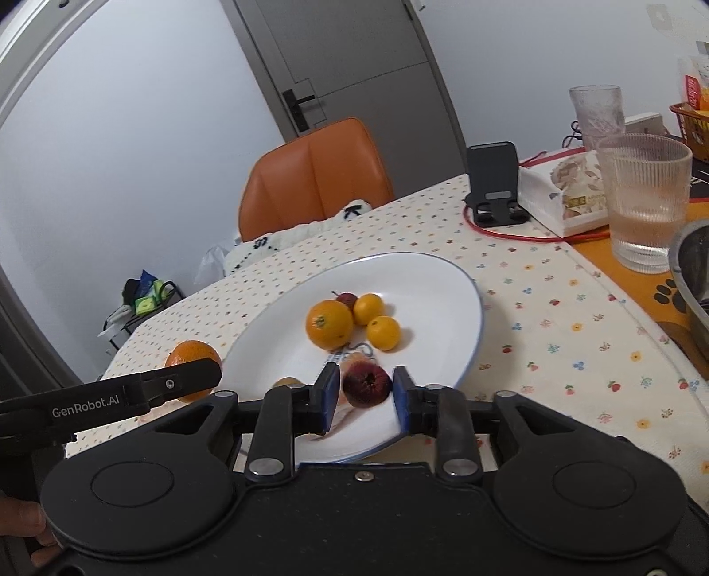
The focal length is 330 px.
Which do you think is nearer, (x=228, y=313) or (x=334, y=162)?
(x=228, y=313)

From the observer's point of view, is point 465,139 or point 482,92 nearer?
point 482,92

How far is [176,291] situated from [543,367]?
82.26 inches

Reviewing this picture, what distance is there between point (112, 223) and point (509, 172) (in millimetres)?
2162

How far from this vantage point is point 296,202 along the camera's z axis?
2.861 feet

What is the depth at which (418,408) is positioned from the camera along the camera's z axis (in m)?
0.097

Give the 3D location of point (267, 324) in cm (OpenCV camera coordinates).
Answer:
(-8.9, 2.9, 29.8)

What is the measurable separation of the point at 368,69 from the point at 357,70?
54 mm

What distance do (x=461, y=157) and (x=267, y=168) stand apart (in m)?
1.232

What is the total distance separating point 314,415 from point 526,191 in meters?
0.317

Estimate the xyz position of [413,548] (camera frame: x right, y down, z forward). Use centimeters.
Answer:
(0.7, 3.8, 3.8)

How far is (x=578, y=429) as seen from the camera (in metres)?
0.062

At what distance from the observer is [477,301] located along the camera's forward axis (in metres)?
0.200

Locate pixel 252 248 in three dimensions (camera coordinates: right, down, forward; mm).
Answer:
(-299, -119, 846)

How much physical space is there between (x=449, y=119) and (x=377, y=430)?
1791 mm

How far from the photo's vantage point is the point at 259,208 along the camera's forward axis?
878 mm

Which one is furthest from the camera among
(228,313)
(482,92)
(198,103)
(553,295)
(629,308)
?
(198,103)

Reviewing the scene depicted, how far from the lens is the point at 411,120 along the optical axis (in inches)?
61.87

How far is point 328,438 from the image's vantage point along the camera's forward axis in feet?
0.641

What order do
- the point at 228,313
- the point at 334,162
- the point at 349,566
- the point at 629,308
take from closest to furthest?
the point at 349,566 → the point at 629,308 → the point at 228,313 → the point at 334,162

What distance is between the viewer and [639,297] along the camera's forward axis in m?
0.185

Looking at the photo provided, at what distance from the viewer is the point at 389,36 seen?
1.325m
